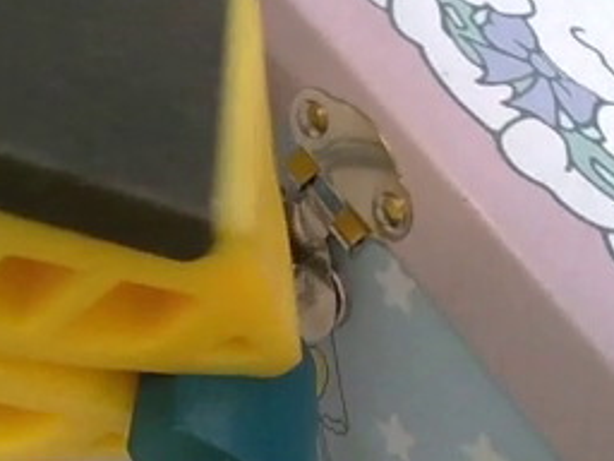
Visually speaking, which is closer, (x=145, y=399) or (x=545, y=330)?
(x=145, y=399)

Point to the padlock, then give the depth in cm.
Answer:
[214, 426], 9.5 cm

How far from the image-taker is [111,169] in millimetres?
61

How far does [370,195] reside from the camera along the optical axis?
5.33 inches

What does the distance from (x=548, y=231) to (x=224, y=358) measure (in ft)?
0.17

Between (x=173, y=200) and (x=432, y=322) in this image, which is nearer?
(x=173, y=200)

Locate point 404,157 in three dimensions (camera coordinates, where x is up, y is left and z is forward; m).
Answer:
(0.010, -0.013, 0.129)

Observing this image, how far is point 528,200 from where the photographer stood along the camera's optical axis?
0.412 feet

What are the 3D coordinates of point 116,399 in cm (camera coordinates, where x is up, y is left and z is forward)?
(-1.7, 2.0, 9.5)

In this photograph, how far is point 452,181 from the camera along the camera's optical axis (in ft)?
0.41

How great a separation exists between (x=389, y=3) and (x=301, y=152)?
0.084 feet

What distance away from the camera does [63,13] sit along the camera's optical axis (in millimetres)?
65

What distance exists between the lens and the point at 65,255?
0.209 ft

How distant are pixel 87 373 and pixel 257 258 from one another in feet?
0.09

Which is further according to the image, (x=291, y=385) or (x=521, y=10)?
(x=521, y=10)

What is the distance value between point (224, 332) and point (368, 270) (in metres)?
0.06

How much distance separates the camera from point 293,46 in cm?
13.9

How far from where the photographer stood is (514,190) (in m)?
0.13
